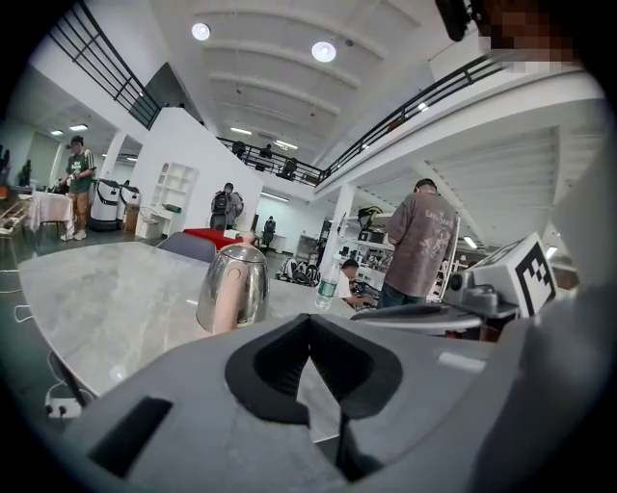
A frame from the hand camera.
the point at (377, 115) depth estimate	11.1 ft
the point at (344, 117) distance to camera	13.8 ft
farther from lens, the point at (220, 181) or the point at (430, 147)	The point at (220, 181)
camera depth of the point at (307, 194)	16.9 ft
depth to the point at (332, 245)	10.2 ft
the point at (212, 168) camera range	9.3 ft
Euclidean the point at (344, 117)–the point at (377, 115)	4.3 ft
